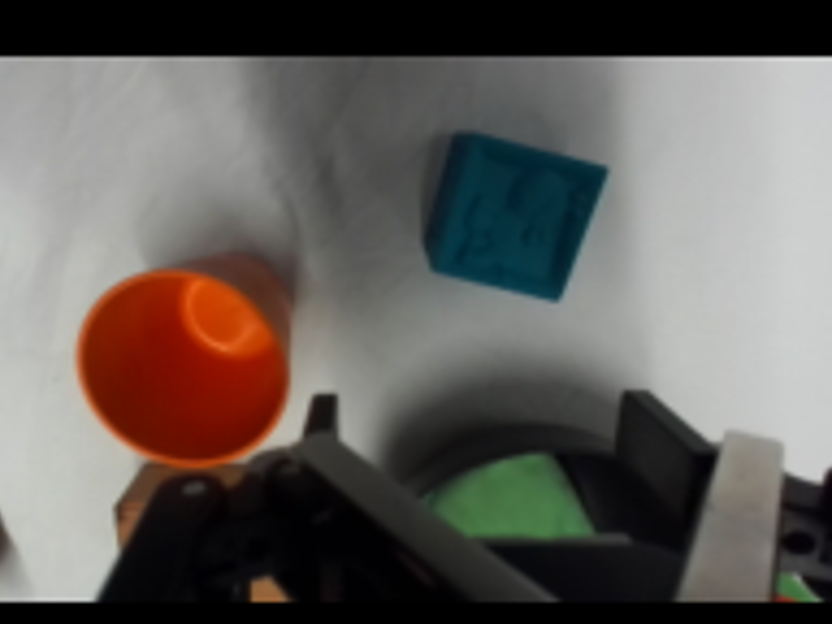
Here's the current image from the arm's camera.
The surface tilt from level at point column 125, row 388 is 84 deg.
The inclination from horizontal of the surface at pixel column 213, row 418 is 82 deg.
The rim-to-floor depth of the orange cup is 3.0 inches.
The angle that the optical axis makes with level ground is 73 deg.
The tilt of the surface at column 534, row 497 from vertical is 50 deg.
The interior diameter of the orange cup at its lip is 2.9 inches.
